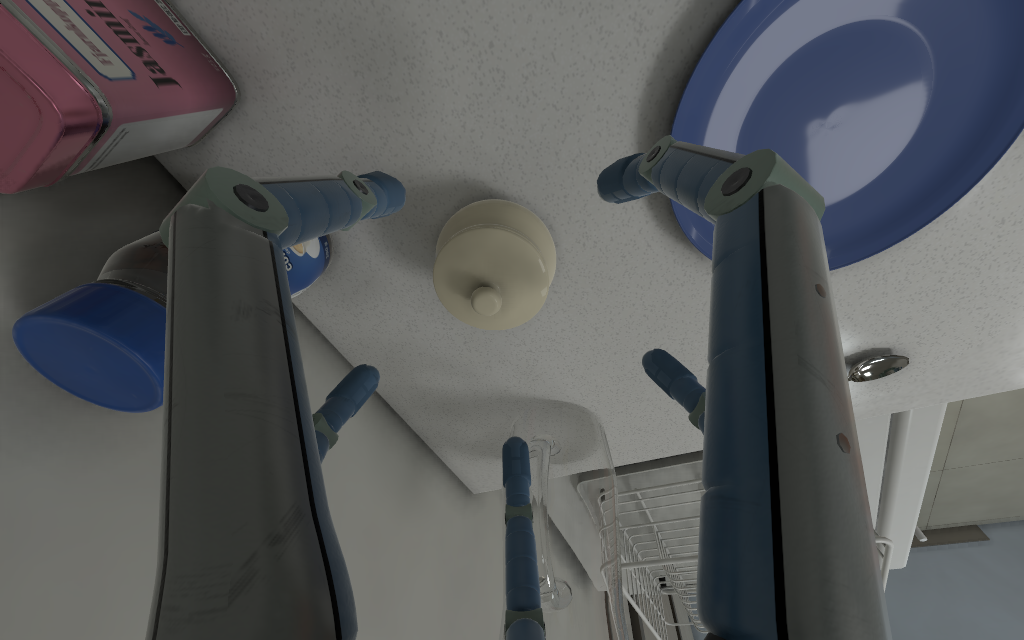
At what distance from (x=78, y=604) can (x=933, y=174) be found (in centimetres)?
54.7

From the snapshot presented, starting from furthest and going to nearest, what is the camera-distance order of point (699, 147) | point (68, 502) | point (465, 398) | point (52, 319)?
point (465, 398) > point (68, 502) > point (52, 319) > point (699, 147)

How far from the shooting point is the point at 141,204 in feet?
0.87

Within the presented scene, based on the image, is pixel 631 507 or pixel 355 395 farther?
pixel 631 507

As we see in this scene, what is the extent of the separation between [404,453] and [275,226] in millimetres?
415

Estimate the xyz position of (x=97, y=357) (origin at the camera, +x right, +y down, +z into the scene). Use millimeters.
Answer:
(-191, 17, 169)

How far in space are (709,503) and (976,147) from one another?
344 mm

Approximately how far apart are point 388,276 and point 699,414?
10.56 inches

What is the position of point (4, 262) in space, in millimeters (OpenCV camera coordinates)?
(-272, -31, 197)

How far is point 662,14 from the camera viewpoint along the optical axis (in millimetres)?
210

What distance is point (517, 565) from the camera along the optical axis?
150 millimetres

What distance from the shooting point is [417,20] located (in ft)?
0.72

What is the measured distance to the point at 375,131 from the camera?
258 millimetres

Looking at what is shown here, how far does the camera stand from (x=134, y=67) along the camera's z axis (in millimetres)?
189

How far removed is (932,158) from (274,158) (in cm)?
44.8

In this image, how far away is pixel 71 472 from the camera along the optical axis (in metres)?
0.20

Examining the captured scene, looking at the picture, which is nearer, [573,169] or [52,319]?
[52,319]

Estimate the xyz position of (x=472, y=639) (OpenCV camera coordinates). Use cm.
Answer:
(-4.7, 38.1, 43.6)

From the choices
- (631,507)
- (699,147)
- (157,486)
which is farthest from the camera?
(631,507)

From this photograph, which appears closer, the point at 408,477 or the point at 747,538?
the point at 747,538

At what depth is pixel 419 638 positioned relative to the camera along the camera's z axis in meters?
0.37

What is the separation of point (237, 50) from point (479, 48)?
0.16 meters

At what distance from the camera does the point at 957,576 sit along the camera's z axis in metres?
1.95
